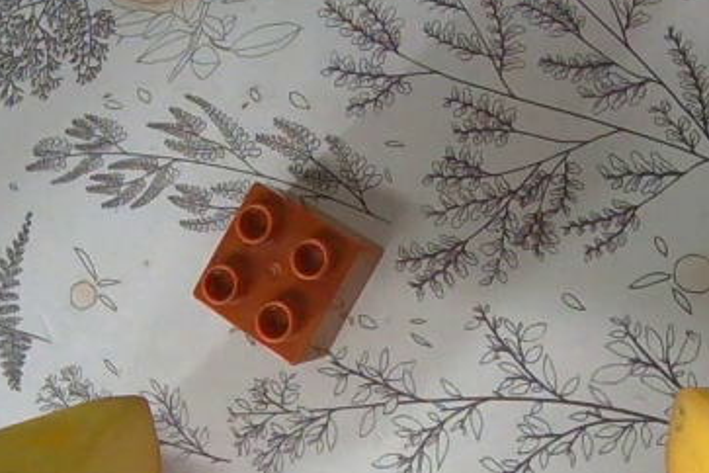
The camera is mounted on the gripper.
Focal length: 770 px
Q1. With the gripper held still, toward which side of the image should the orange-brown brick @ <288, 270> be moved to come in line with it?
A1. Right.

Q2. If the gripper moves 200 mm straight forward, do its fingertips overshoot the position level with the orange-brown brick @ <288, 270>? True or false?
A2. True.

